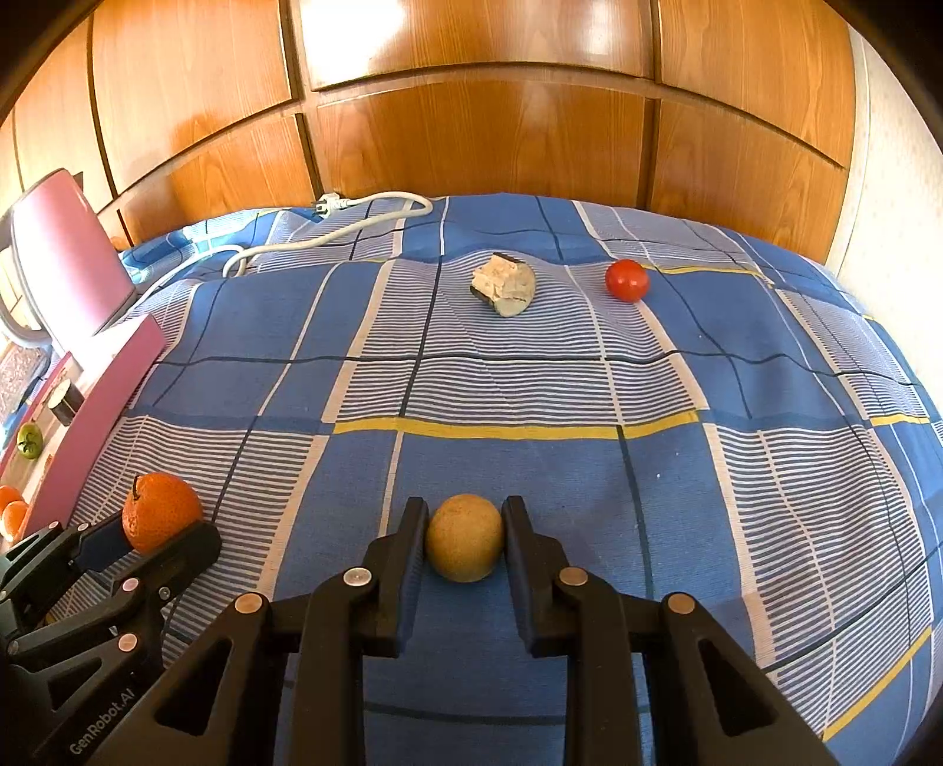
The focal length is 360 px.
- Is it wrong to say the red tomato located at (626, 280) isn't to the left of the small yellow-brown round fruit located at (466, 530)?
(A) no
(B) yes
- A
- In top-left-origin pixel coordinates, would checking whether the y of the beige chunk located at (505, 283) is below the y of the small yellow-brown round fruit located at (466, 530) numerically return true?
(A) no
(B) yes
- B
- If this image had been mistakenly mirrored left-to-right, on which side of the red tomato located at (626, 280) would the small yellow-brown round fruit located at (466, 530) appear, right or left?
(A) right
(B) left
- A
